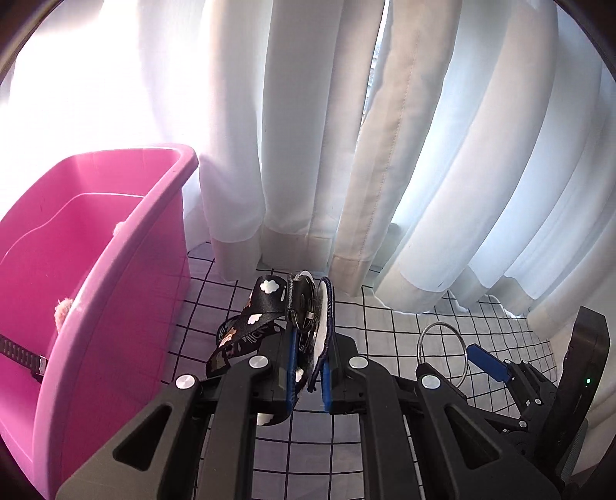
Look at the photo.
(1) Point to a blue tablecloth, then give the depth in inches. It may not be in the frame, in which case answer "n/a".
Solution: n/a
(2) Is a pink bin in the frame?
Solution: Yes
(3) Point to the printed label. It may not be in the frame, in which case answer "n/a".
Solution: n/a
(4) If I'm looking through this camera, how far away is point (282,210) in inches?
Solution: 11.2
